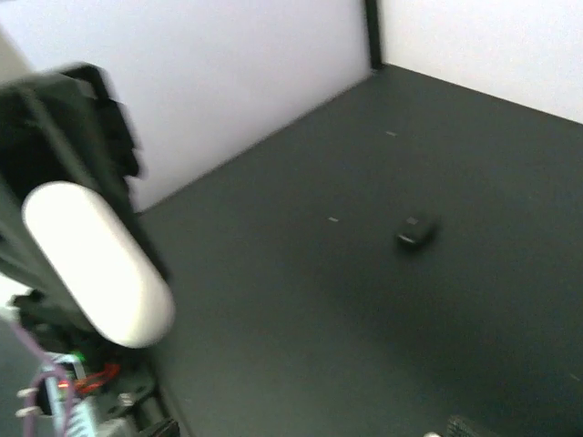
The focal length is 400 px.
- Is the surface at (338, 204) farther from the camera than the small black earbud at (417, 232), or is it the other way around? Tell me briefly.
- The surface at (338, 204).
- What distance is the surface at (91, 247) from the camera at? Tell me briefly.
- It's 128 mm away.
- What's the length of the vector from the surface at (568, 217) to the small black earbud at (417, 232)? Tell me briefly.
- Roughly 194 mm.
